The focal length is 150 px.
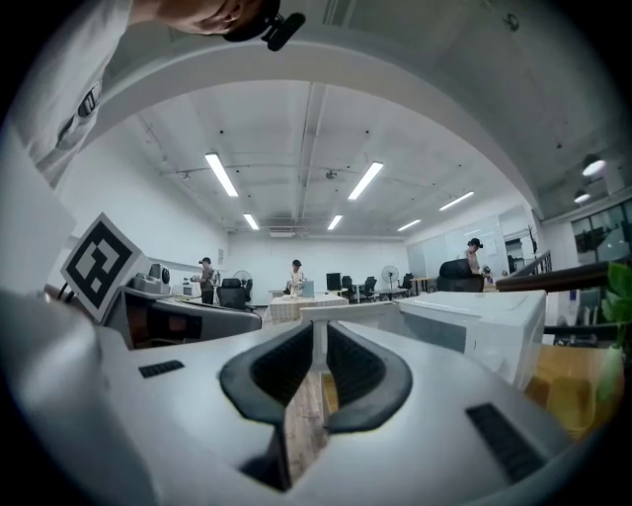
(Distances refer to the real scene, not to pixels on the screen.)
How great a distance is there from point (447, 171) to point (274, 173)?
3.82 metres

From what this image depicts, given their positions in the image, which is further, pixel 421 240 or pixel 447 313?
pixel 421 240

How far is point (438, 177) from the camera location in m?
2.77

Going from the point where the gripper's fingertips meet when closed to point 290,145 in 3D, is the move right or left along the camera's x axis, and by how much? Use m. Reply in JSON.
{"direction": "left", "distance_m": 0.481}

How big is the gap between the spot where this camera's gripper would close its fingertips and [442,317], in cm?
38.1

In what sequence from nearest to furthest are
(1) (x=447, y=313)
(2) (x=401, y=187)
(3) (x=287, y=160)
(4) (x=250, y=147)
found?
1. (1) (x=447, y=313)
2. (4) (x=250, y=147)
3. (3) (x=287, y=160)
4. (2) (x=401, y=187)

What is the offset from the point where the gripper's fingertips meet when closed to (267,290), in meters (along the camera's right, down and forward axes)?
(-1.713, 1.271, 4.505)

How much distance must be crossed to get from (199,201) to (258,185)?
166.2 cm

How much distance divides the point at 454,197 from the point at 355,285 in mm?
4032

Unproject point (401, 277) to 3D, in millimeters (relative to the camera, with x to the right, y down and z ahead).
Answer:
(2954, 1015, 5001)

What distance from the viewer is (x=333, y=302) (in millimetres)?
2317

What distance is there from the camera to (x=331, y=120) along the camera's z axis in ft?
5.96

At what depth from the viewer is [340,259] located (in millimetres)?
5080

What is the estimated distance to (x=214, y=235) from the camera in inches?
163.05

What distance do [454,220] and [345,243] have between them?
11.876 feet

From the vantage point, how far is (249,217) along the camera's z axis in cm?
380.7

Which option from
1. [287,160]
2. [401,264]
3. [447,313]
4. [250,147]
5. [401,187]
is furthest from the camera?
[401,264]

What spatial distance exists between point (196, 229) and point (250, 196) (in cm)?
170.8

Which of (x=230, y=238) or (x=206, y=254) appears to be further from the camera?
(x=230, y=238)

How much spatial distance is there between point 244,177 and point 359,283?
4.51 meters

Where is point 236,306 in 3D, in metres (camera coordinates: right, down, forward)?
(-1.459, 1.005, 2.318)

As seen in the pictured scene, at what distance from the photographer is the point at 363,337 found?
7.8 centimetres

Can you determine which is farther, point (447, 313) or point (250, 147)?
point (250, 147)

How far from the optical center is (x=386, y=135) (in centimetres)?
202.2

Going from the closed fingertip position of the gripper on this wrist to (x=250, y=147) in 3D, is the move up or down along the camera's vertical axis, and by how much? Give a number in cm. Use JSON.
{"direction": "up", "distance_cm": 175.3}

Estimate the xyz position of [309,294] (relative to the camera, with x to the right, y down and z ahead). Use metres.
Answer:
(-0.177, 0.752, 2.447)

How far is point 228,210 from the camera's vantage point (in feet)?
12.91
